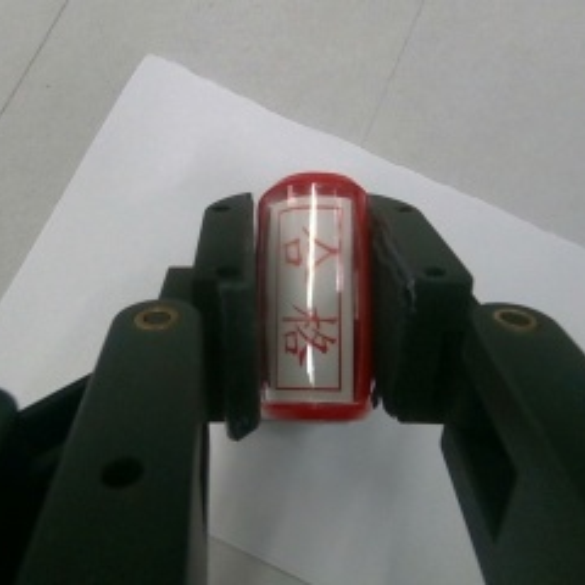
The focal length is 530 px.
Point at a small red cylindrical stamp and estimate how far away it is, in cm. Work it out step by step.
Location: (310, 213)
Edge pixels: (312, 174), (317, 417)
Size in pixels = √((317 - 312)² + (417 - 174)²) = 243 px
Real size ≈ 4.8 cm
Depth = focal length · real size / size in pixels = 530 · 4.8 / 243 = 10.5 cm
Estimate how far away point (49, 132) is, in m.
0.138
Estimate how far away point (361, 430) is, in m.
0.126
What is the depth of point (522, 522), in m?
0.062
